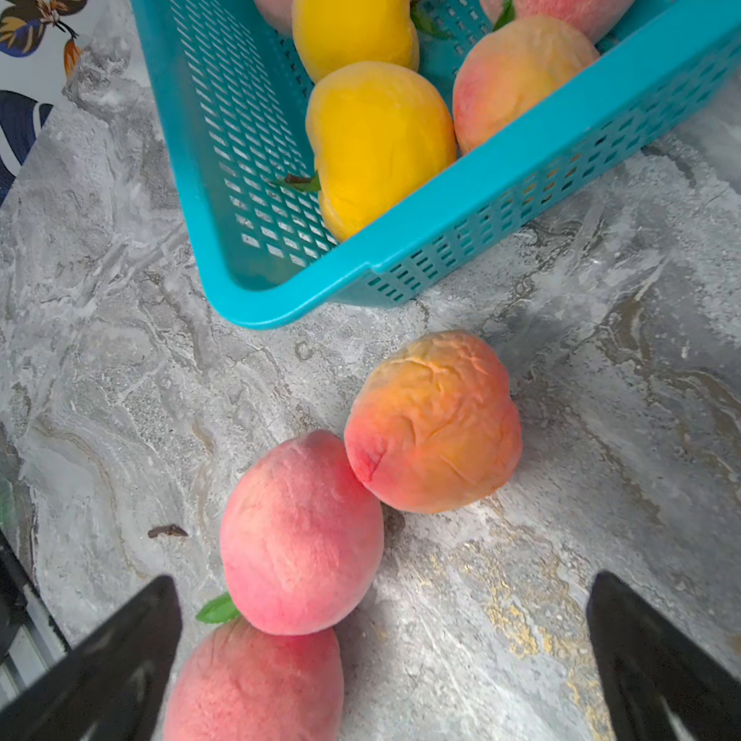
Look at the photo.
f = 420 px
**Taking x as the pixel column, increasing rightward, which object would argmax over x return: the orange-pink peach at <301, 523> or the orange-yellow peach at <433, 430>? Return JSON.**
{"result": "the orange-yellow peach"}

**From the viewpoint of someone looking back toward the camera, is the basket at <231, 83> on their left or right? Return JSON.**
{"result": "right"}

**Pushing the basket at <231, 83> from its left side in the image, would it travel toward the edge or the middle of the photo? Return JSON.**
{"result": "the middle"}

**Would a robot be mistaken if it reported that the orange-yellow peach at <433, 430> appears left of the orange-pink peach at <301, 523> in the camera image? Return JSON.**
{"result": "yes"}

